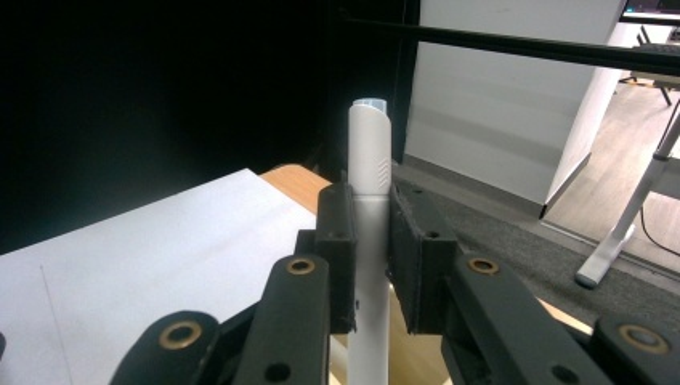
Where along the depth axis is point (363, 16), counting from the camera?
approx. 1293 mm
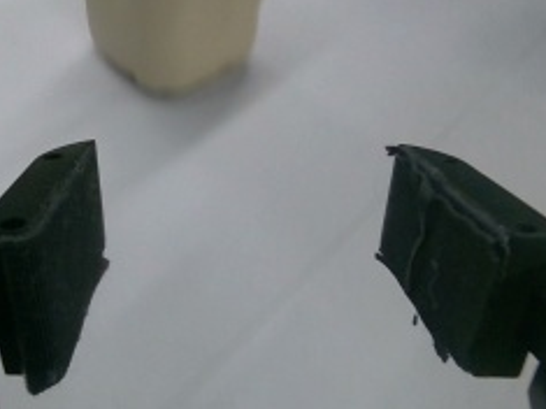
Where along the depth axis is point (24, 252), counting from the camera?
approx. 73 mm
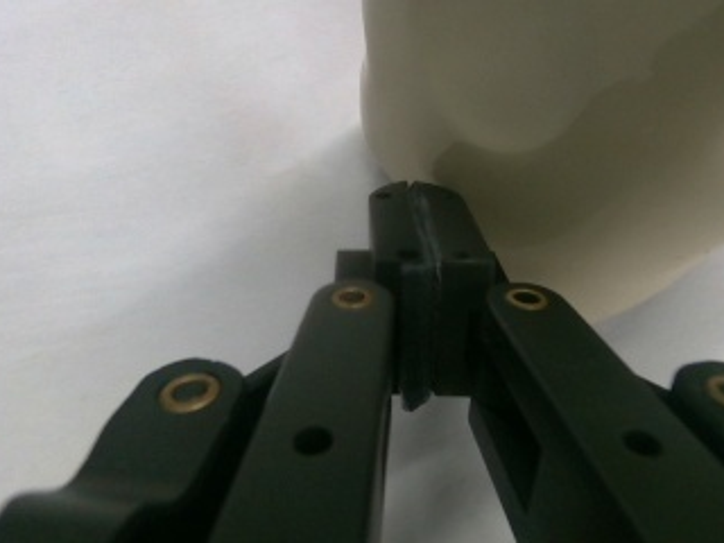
Where along the depth axis is point (428, 460), counting from the camera?
approx. 105 mm
